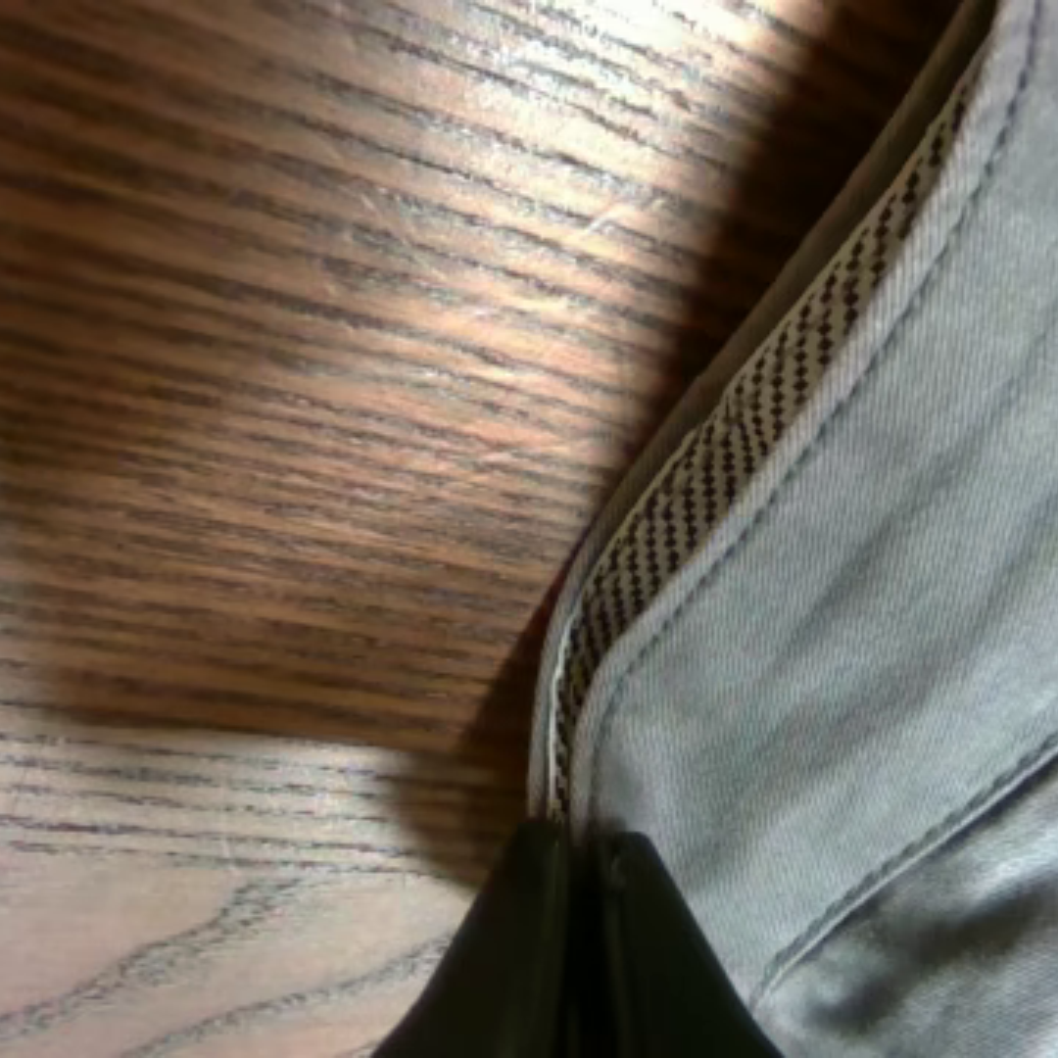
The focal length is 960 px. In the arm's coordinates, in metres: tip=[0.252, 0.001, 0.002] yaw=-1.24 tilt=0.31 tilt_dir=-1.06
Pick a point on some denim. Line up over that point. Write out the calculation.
Denim: at (1003, 645)
Where the gripper would land: (543, 780)
Error right in the picture ≈ 0.063 m
Error up in the picture ≈ 0.007 m
Picture right, in the arm's axes = (cos(yaw), sin(yaw)) = (cos(-1.24), sin(-1.24)) = (0.325, -0.946)
Picture up, in the arm's axes = (-sin(yaw), cos(yaw)) = (0.946, 0.325)
Move = error right × picture right + error up × picture up = 0.063 × (0.325, -0.946) + 0.007 × (0.946, 0.325) = (0.027, -0.057) m
New position = tip + move = (0.252, 0.001) + (0.027, -0.057) = (0.279, -0.056) m
Distance to move = √(0.027² + (-0.057)²) = 0.063 m
Lined up before the move (within 0.02 m)? 0.063 ≥ 0.02, so no
